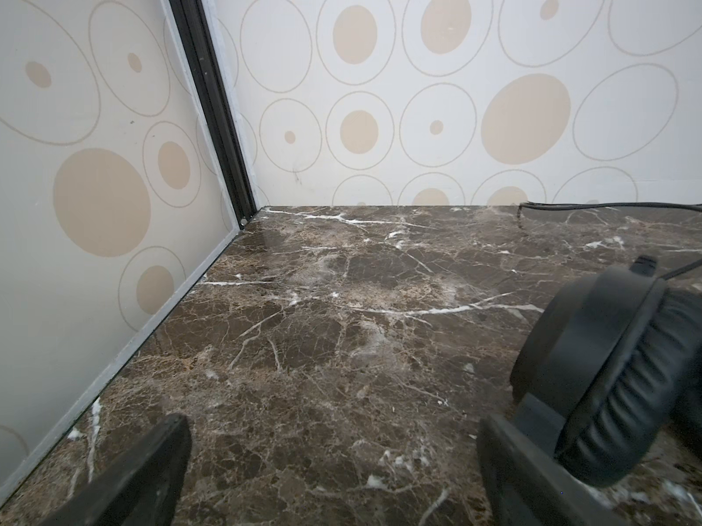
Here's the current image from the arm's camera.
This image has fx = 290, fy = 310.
> Please determine how far apart pixel (448, 475) and pixel (267, 40) are.
A: 493 mm
B: 140 mm
C: 213 mm
D: 324 mm
A
> From where this photo was taken, how far away is pixel (267, 40)?
A: 399 mm
B: 86 mm
C: 185 mm
A
> At what distance from the camera does pixel (194, 73) appear?
A: 404 mm
B: 866 mm
A
> How far does pixel (621, 399) lie from the point of view of this shot?
A: 1227 mm
B: 130 mm
C: 580 mm
D: 274 mm
B
> Would you say pixel (448, 475) sits under 100 mm away from the camera?
A: Yes
B: No
B
> Which is farther out, pixel (401, 482) or pixel (161, 221)?
A: pixel (401, 482)
B: pixel (161, 221)
B
